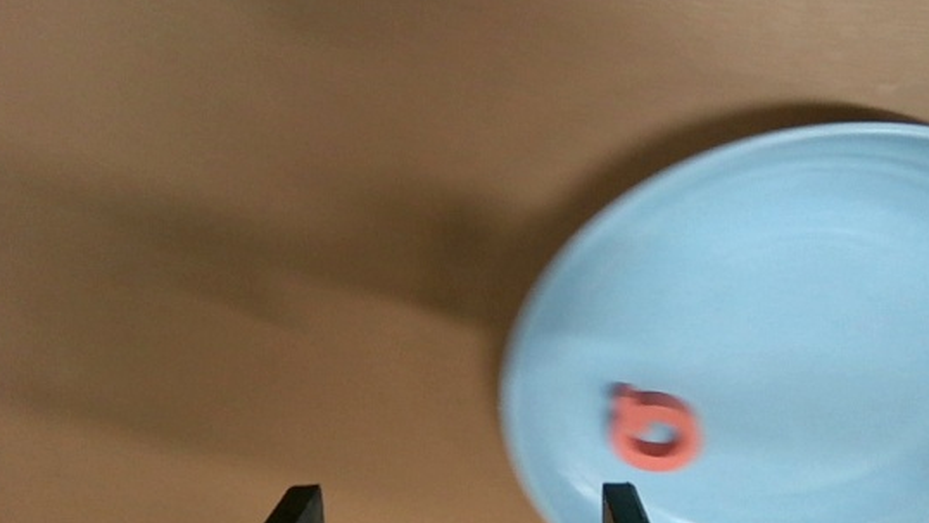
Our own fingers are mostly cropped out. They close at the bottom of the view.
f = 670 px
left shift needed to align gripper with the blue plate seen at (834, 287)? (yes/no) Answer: no
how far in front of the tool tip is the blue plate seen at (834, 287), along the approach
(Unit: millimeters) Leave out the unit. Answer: 53
